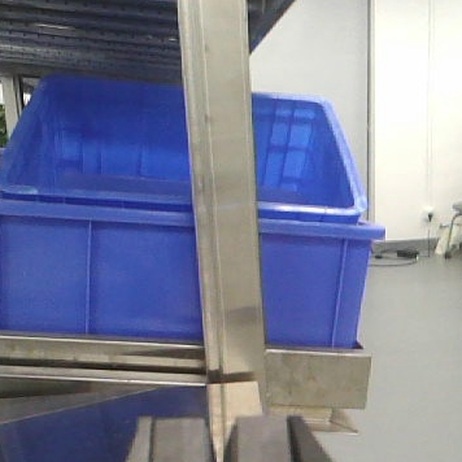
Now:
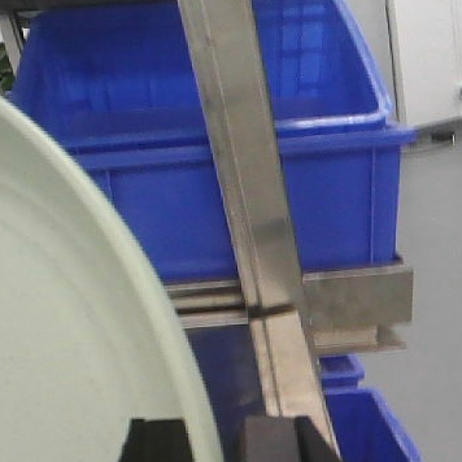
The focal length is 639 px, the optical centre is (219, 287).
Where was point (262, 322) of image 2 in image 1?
[221, 386]
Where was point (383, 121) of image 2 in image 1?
[358, 217]
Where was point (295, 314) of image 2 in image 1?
[254, 383]
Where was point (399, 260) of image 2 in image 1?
[359, 348]
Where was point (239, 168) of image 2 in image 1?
[218, 236]
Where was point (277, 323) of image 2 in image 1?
[235, 389]
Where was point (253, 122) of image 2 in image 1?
[238, 196]
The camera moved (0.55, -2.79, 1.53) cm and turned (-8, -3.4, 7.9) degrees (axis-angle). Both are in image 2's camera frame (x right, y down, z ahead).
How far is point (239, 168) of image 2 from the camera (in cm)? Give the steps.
In image 1: (218, 236)
Lens distortion: small
Corrected for the turn = (218, 236) rotated by (8, 3.4, -7.9) degrees = (243, 143)
Disparity in y = 143 − 168 = -25 px
Pixels from centre = 143 − 287 = -144 px
Depth = (focal length × move down − pixels from centre × move ahead) ÷ disparity = (639 × (-2.79) − (-144) × 1.53) ÷ (-25) = (-1782.81 − (-220.32)) ÷ (-25) = -1562.49 ÷ (-25) = 62.5 cm
